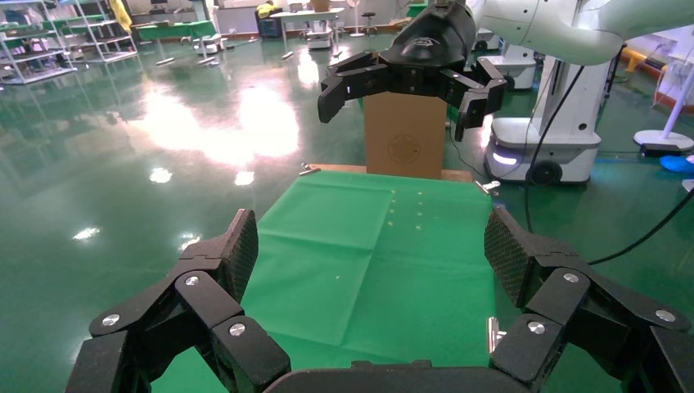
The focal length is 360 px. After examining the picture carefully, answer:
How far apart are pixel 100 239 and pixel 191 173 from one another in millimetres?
767

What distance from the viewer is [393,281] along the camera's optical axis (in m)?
0.742

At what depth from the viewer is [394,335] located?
0.635 m

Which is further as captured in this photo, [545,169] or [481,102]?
[545,169]

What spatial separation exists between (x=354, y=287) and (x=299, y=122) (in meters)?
2.784

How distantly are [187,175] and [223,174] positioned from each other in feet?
0.867

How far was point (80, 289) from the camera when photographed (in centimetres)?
168.2

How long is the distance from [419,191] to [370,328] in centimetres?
48.7

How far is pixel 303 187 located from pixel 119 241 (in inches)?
58.15

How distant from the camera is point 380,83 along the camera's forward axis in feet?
1.075

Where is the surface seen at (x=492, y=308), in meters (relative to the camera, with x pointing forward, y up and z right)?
(0.663, -0.201, 0.270)

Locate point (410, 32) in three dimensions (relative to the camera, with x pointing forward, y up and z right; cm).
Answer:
(33.9, 16.1, 6.0)

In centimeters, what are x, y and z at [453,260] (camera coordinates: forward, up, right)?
(78.1, -13.2, 23.3)

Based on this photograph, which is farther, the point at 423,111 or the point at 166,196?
the point at 166,196

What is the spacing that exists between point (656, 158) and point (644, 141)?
5.58 inches

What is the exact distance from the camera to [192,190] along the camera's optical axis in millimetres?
2397

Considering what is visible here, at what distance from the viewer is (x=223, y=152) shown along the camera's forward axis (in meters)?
2.844

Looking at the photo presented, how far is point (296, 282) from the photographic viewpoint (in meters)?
0.755

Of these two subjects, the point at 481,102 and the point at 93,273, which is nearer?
the point at 481,102

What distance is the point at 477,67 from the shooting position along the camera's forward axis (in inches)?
12.31

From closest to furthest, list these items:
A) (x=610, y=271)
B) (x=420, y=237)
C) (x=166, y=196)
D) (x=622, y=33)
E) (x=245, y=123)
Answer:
(x=622, y=33), (x=420, y=237), (x=610, y=271), (x=166, y=196), (x=245, y=123)

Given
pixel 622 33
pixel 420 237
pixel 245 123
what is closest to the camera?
pixel 622 33

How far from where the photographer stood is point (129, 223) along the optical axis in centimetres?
210.1
